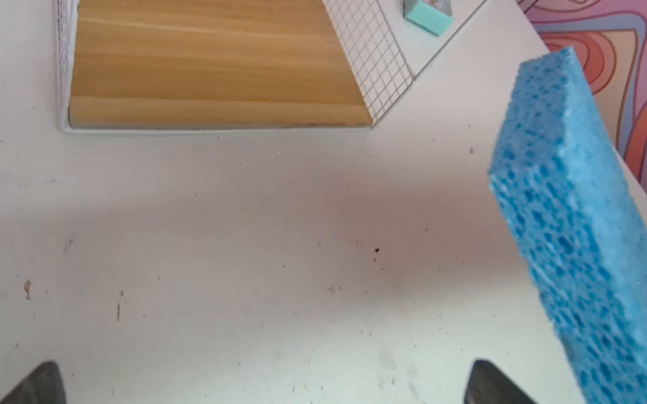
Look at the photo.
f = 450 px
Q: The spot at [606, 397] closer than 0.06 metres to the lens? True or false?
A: False.
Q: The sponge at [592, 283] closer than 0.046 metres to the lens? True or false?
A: False.
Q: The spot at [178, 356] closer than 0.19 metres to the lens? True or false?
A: False.
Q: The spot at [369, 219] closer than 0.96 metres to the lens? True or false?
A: True.
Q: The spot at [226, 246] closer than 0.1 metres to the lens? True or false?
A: False.
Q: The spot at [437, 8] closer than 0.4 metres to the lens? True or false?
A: False.
